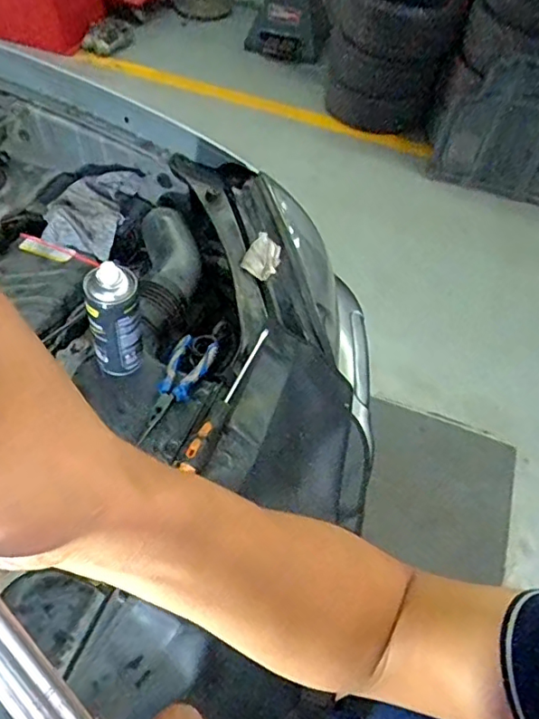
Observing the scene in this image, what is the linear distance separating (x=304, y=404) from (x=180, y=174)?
492 mm

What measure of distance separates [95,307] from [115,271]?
51mm

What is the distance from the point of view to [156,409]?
2.349 ft

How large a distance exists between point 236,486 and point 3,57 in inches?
38.24

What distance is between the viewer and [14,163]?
1.100 m

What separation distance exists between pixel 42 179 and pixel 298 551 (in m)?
1.064

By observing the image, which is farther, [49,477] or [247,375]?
[247,375]

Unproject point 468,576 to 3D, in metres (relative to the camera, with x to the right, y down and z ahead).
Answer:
(0.634, 0.692, 1.706)

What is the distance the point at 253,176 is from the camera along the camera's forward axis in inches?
37.35

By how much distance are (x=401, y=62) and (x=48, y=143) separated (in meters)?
1.968

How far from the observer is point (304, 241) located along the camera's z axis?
1.059 meters

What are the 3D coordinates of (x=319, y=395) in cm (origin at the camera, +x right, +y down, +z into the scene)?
(8.2, 5.9, 87.6)

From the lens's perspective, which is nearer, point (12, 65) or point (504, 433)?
point (12, 65)

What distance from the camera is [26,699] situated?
0.166 metres

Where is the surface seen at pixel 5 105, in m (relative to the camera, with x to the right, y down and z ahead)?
(-0.514, -0.494, 1.041)

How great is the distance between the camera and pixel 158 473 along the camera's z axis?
0.219 m

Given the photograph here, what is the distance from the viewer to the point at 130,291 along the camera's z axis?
0.656 metres

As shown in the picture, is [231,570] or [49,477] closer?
[49,477]

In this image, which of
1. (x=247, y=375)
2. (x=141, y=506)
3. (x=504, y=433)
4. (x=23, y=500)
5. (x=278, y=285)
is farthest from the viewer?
(x=504, y=433)

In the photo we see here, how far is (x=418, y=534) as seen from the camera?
176.1 centimetres

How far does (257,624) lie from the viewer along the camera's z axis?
0.907ft

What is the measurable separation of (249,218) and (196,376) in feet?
1.118

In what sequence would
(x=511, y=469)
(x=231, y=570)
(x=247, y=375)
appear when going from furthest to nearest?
(x=511, y=469) > (x=247, y=375) > (x=231, y=570)
